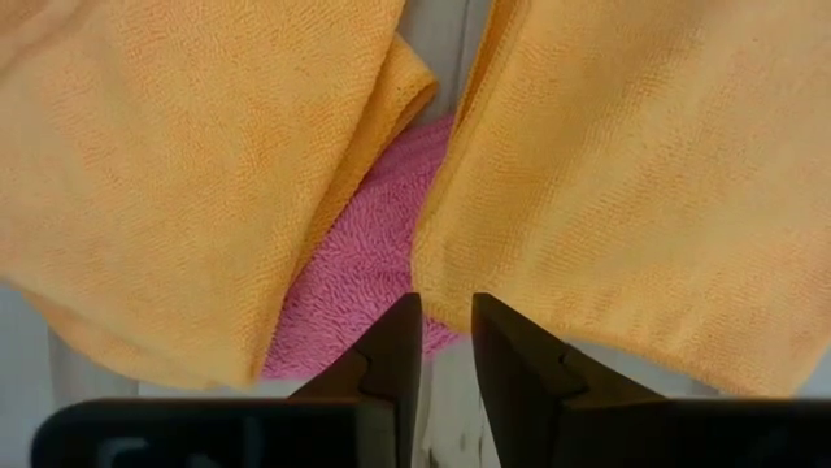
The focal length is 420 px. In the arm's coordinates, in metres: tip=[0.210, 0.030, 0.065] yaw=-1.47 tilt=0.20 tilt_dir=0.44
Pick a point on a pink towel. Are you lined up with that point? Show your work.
Pink towel: pixel (370, 260)
Where the gripper would land: (450, 264)
Gap right in the picture ~ -0.030 m
Gap up in the picture ~ 0.001 m
Picture right, in the arm's axes = (cos(yaw), sin(yaw)) = (cos(-1.47), sin(-1.47)) = (0.101, -0.995)
Picture up, in the arm's axes = (-sin(yaw), cos(yaw)) = (0.995, 0.101)
Move = gap right * picture right + gap up * picture up = -0.030 * (0.101, -0.995) + 0.001 * (0.995, 0.101) = (-0.002, 0.030) m
Goal = tip + move = (0.210, 0.030) + (-0.002, 0.030) = (0.208, 0.060) m
Length of the move = sqrt((-0.002)**2 + 0.030**2) = 0.030 m
Lined up (within 0.02 m)? 0.030 >= 0.02, so no
